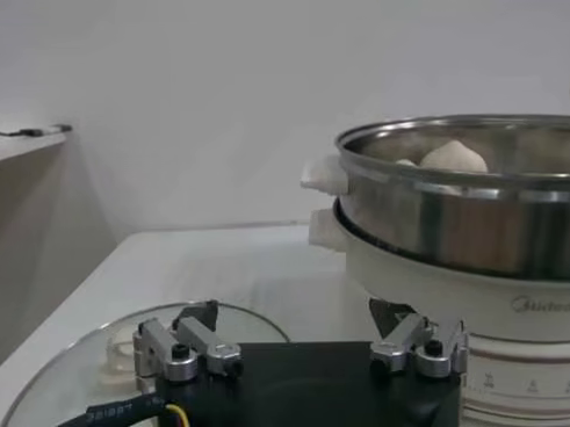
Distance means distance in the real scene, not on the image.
A straight line from point x=122, y=100 to point x=438, y=194 would be 608 mm long.
Point x=438, y=194 is at a depth of 266 mm.
Measured from the camera, point x=19, y=406 is 358 mm away.
